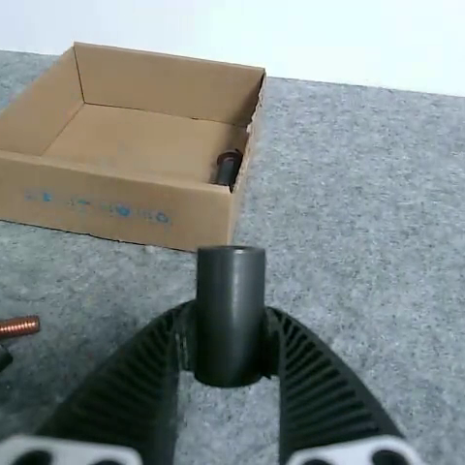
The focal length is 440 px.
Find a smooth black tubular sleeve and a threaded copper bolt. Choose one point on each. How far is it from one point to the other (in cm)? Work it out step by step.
Smooth black tubular sleeve: pixel (232, 271), depth ≈ 11.8 cm
Threaded copper bolt: pixel (24, 325), depth ≈ 21.5 cm
Offset across the image ≈ 11.2 cm
Depth offset = 21.5 - 11.8 = 9.7 cm
Distance = sqrt(offset across the image^2 + depth offset^2) = sqrt(11.2^2 + 9.7^2) = 14.8 cm
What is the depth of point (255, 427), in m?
0.192
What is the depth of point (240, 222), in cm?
28.3
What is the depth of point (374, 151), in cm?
35.3
